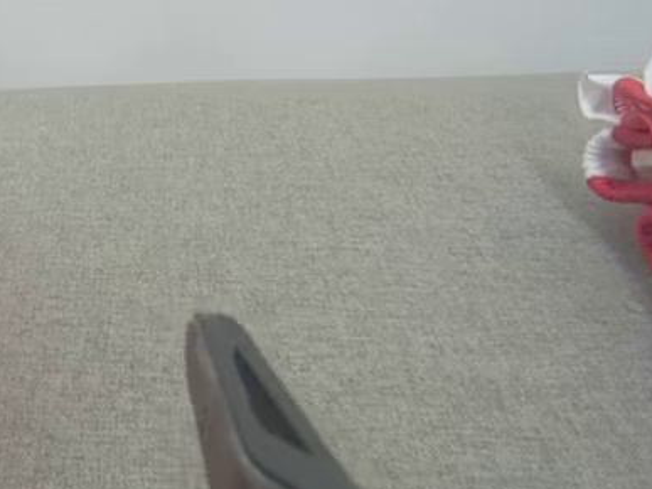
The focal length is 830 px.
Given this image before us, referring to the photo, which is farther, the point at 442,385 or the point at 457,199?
the point at 457,199

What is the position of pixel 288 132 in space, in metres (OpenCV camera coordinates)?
(-0.015, -0.043, 0.330)

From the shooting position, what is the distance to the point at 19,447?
173 mm

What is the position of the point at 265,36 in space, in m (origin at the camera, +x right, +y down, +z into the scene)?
(-0.038, -0.129, 0.535)

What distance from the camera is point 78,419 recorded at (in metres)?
0.184

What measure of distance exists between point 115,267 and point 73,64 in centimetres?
32.6

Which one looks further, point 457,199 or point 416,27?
point 416,27

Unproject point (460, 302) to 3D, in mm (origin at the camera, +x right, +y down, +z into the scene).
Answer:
(34, 16, 242)

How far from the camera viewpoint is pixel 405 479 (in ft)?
0.610

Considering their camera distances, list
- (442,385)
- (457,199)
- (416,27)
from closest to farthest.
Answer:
(442,385), (457,199), (416,27)

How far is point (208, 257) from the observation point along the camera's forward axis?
246 millimetres

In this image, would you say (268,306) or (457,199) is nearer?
(268,306)

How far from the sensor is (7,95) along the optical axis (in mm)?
365

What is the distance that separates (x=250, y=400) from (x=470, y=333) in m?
0.139

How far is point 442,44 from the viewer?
557 mm

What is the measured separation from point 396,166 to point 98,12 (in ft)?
0.923

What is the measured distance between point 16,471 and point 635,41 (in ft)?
1.648

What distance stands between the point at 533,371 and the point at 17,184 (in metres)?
0.169

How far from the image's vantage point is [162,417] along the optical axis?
18.9cm

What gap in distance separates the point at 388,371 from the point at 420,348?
0.013 meters

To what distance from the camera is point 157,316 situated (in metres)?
0.219

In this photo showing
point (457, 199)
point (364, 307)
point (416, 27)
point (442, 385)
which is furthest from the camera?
point (416, 27)

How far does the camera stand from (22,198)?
0.266m
